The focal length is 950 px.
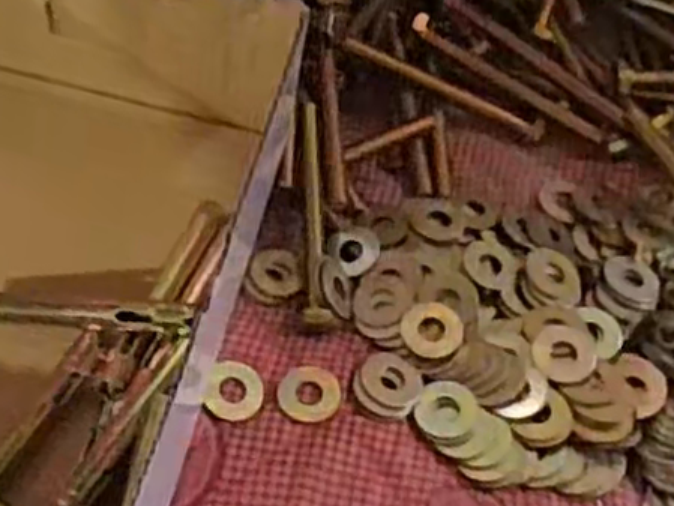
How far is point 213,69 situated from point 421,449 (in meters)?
0.136

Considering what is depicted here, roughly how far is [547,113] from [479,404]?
131 millimetres

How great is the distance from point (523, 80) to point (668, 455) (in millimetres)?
152

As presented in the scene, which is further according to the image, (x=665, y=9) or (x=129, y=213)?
(x=665, y=9)

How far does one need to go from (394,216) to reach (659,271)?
9.3cm

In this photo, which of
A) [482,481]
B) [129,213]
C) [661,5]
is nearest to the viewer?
[482,481]

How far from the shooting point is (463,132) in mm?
378

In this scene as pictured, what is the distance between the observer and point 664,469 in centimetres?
30.2

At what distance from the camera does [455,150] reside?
0.372 meters

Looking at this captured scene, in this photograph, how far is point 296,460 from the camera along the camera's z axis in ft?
0.929

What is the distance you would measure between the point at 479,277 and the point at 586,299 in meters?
0.036

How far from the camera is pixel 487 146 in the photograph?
376 millimetres

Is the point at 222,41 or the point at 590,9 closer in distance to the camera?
the point at 222,41

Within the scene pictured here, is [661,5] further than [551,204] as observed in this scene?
Yes

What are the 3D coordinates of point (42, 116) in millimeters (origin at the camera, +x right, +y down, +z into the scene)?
(-106, -49, 337)

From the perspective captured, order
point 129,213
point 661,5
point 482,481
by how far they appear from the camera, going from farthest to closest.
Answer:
point 661,5 > point 129,213 > point 482,481

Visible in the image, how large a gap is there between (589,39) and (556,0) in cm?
2.4

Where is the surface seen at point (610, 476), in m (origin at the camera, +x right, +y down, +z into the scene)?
(0.083, 0.068, 0.299)

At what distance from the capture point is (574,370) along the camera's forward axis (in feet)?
1.008

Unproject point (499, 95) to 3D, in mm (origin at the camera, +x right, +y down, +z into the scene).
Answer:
(62, -61, 379)

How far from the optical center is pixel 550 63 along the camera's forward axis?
380 millimetres

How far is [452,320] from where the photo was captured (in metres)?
0.311

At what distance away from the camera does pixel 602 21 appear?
0.410m
